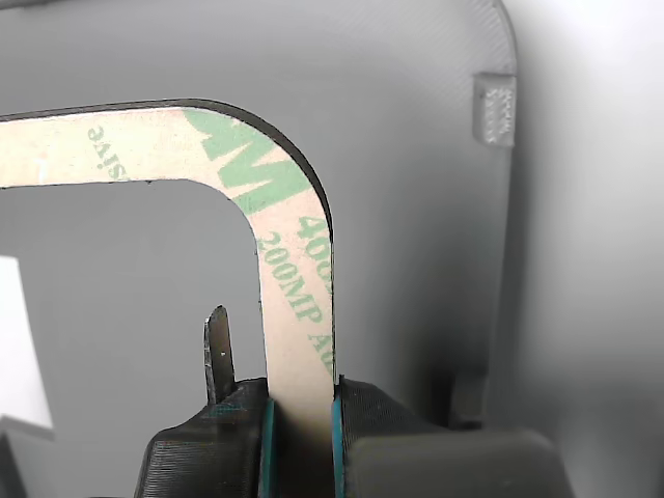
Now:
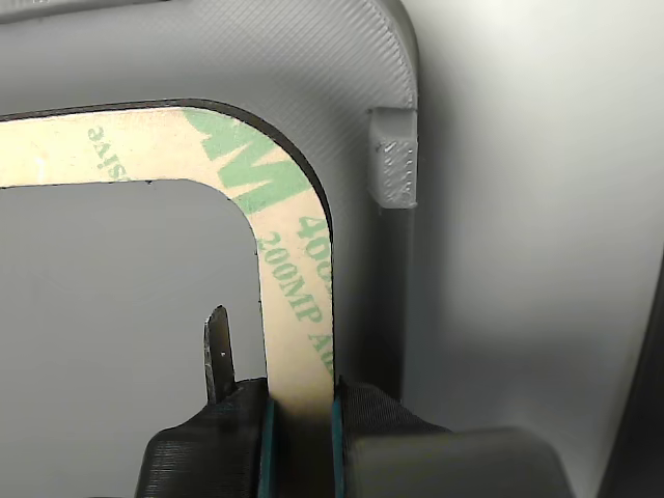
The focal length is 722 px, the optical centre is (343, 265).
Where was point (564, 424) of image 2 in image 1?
[642, 413]
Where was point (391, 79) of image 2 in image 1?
[494, 48]
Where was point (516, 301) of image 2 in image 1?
[601, 284]
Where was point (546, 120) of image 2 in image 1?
[629, 113]
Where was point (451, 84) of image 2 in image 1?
[546, 77]
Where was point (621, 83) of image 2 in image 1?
out of view
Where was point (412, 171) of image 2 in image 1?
[511, 116]
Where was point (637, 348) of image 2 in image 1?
out of view
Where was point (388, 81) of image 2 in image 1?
[491, 50]
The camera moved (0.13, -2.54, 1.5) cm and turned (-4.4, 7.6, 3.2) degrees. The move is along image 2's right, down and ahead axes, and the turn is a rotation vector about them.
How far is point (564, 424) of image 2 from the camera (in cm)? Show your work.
In image 1: (642, 413)
Lens distortion: too large to triangulate
Estimated depth ≈ 22.9 cm
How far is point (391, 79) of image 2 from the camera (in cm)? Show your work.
In image 1: (494, 48)
Lens distortion: too large to triangulate
Estimated depth ≈ 13.3 cm
